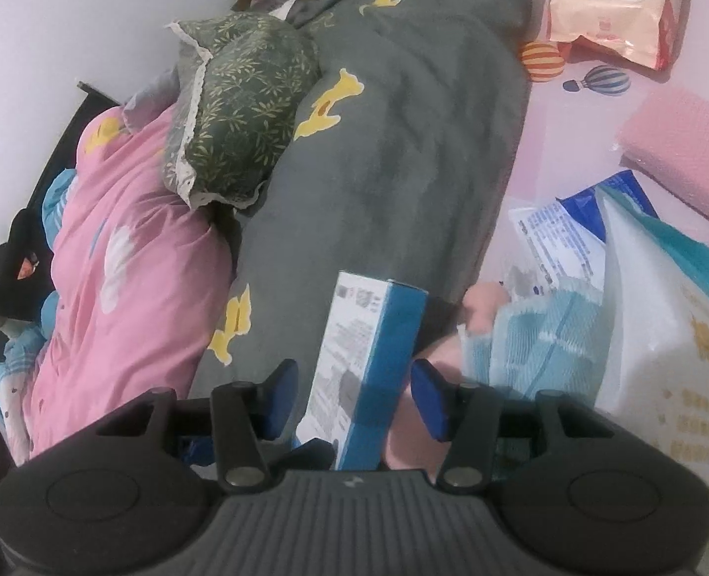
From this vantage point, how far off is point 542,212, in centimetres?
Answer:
19.8
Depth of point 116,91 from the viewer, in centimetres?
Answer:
166.4
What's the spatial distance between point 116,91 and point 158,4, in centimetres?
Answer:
68.3
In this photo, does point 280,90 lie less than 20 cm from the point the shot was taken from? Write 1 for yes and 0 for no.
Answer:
0
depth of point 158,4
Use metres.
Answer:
1.606
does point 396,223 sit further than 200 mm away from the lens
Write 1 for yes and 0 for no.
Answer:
1
